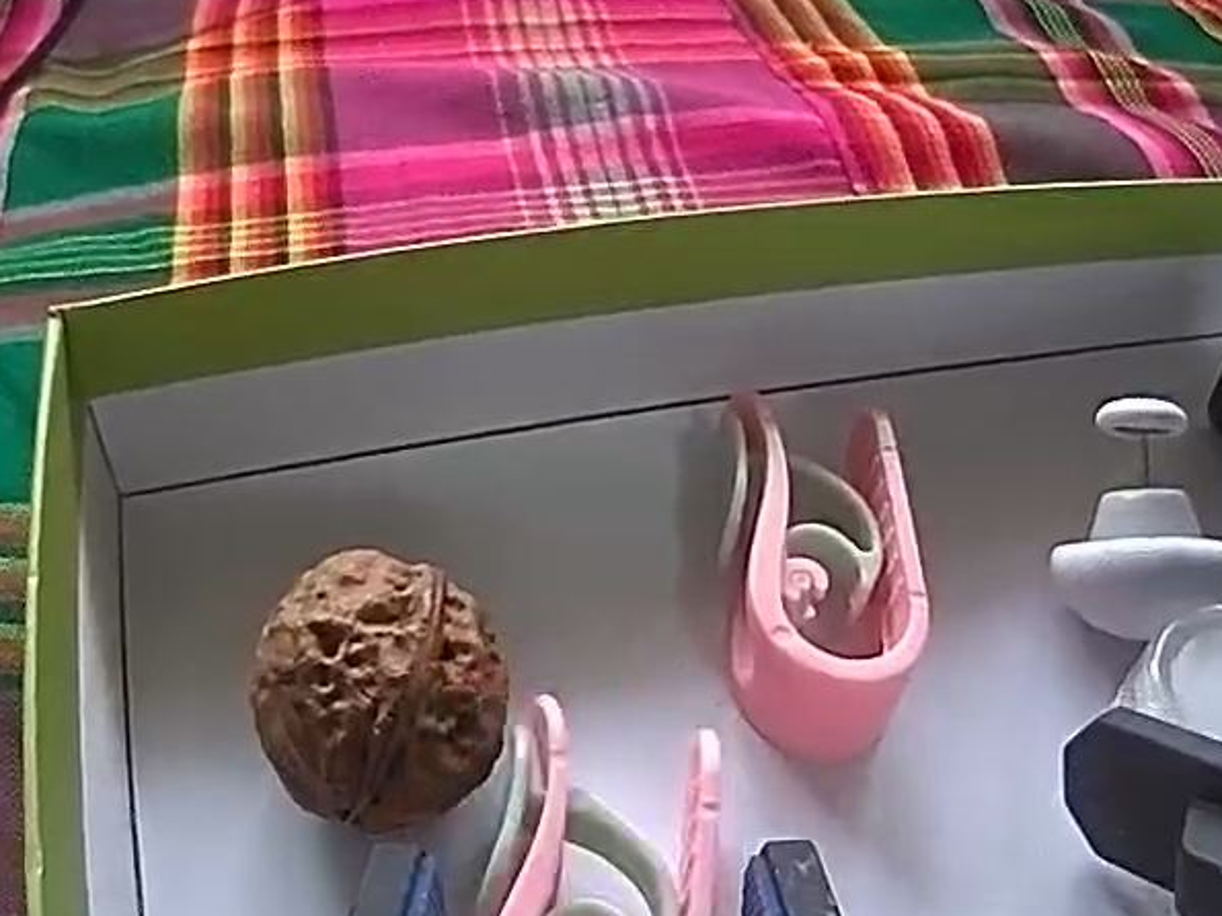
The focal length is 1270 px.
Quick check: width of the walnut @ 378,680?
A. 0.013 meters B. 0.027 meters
B
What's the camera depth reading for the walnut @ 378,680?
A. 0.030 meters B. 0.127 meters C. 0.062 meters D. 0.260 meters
B
